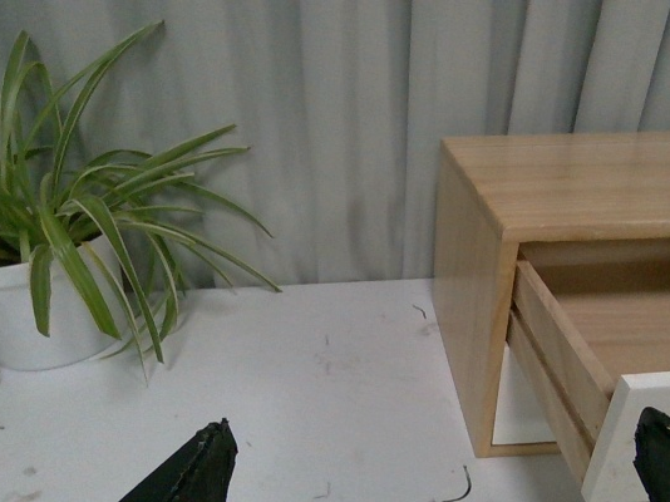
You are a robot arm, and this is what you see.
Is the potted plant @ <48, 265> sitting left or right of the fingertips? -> It's left for the potted plant @ <48, 265>.
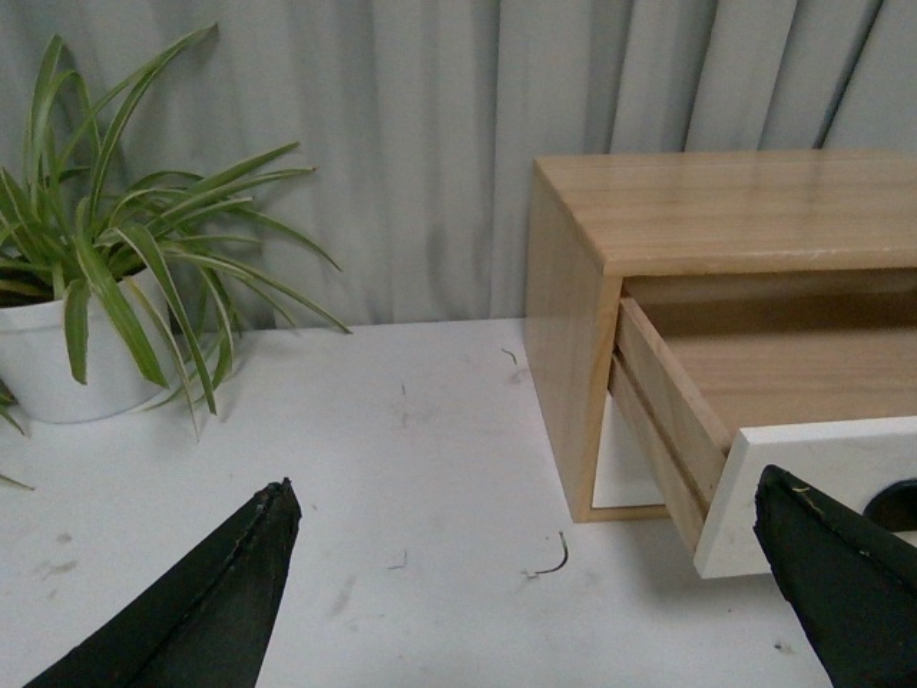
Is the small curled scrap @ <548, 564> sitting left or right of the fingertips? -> It's right for the small curled scrap @ <548, 564>.
